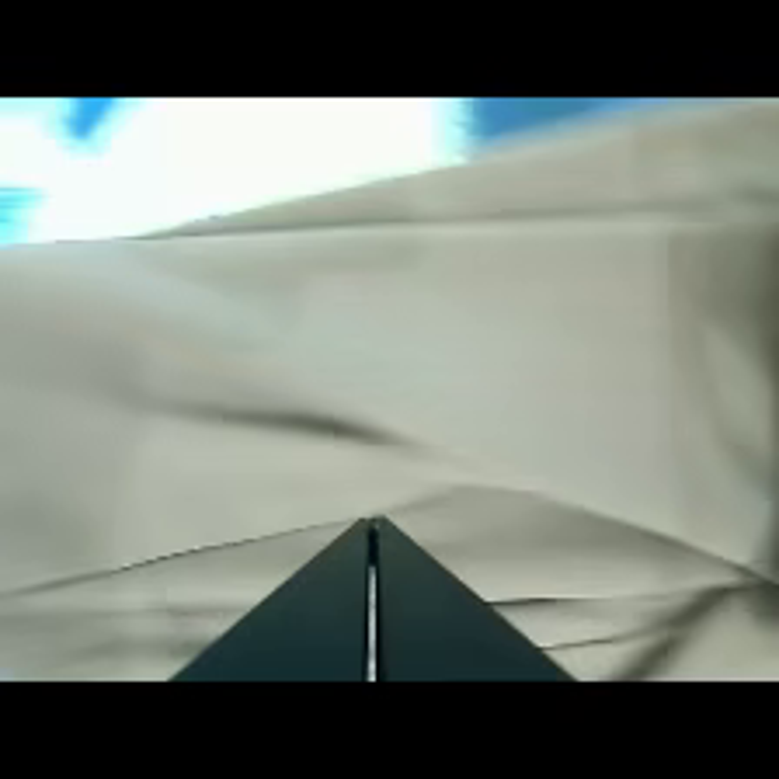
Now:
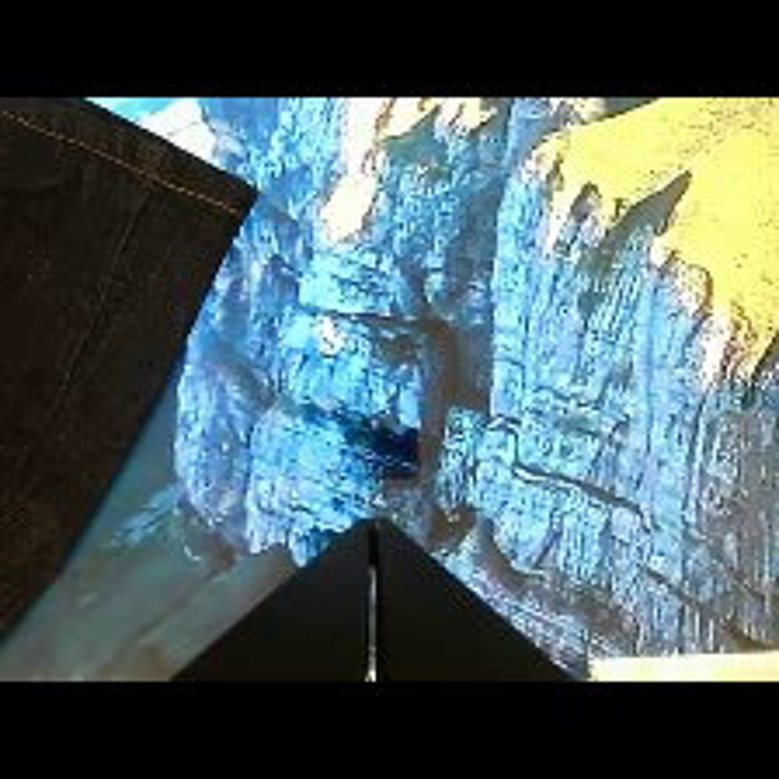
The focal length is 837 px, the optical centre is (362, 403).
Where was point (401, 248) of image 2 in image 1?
out of view
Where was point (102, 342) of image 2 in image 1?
out of view
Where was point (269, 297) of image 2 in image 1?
out of view
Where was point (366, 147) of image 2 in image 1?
out of view
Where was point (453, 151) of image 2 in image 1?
out of view
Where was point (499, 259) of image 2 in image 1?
out of view
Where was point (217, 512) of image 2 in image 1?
out of view
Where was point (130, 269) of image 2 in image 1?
out of view
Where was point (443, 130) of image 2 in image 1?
out of view
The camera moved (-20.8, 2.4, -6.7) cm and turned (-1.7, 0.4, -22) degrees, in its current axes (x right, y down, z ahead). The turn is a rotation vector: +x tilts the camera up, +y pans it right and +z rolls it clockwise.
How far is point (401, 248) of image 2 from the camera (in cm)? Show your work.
Match in image 1: out of view, so can't triangulate
Depth by eye: about 36.4 cm
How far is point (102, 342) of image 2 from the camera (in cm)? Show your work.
Match in image 1: out of view, so can't triangulate
Depth by eye: about 36.7 cm
